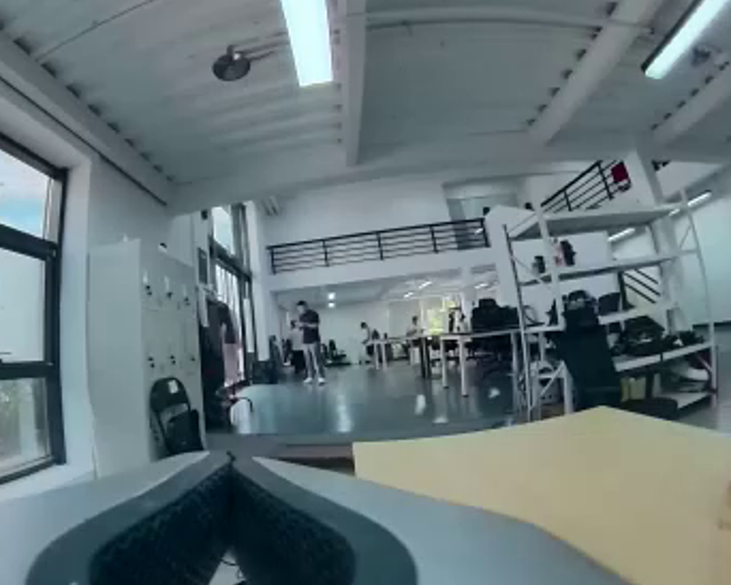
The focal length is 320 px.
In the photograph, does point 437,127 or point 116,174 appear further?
point 437,127

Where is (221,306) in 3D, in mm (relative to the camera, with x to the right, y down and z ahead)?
(-1519, 150, 3205)

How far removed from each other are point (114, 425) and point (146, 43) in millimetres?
2227

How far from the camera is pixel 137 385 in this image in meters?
1.394

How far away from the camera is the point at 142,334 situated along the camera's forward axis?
56.43 inches

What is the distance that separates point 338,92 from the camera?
6.974 feet

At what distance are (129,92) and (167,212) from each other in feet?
4.634

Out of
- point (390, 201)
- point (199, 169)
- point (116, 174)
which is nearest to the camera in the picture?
point (116, 174)

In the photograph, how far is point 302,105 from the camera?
85.01 inches

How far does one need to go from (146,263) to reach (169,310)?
38.6 cm

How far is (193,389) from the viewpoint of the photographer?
2.025 meters

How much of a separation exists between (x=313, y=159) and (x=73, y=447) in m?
2.948

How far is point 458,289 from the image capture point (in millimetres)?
5517

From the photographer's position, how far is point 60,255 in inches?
57.53

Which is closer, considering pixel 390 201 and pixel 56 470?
pixel 56 470

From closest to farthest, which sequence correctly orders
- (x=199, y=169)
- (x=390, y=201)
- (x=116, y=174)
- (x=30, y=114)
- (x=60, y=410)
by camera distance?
1. (x=30, y=114)
2. (x=60, y=410)
3. (x=116, y=174)
4. (x=199, y=169)
5. (x=390, y=201)

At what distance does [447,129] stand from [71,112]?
2.957 meters

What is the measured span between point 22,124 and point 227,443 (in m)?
2.852

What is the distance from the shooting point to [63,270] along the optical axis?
4.747 feet

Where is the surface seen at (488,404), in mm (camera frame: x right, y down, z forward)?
(1286, 1102, 3335)

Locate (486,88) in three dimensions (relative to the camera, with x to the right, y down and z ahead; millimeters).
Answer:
(1026, -1536, 2396)

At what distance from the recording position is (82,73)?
46.14 inches
